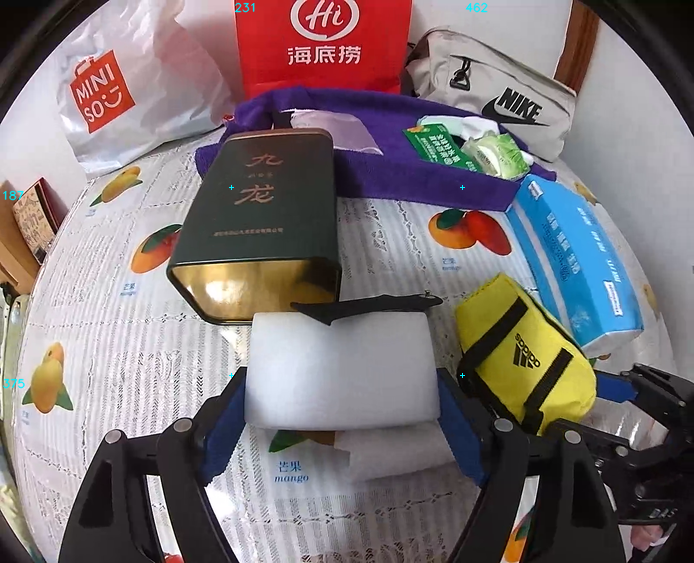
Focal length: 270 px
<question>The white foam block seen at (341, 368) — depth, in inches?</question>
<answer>4</answer>
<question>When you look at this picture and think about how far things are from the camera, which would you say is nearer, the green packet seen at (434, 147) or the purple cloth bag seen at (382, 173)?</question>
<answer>purple cloth bag</answer>
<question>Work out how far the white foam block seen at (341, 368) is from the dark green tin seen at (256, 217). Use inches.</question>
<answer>3</answer>
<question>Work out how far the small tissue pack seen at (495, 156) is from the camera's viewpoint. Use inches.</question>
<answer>8</answer>
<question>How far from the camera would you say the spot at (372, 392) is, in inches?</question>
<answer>4</answer>
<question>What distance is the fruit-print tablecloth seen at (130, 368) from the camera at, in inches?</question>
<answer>5</answer>
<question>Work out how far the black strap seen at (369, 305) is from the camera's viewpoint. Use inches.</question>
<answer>5</answer>
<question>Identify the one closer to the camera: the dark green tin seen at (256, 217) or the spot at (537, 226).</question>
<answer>dark green tin seen at (256, 217)</answer>
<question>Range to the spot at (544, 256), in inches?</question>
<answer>7</answer>
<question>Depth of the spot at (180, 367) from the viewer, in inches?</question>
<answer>5</answer>
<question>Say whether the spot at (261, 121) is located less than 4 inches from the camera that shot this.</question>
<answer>No</answer>
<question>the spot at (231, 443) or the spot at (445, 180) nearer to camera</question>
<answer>spot at (231, 443)</answer>
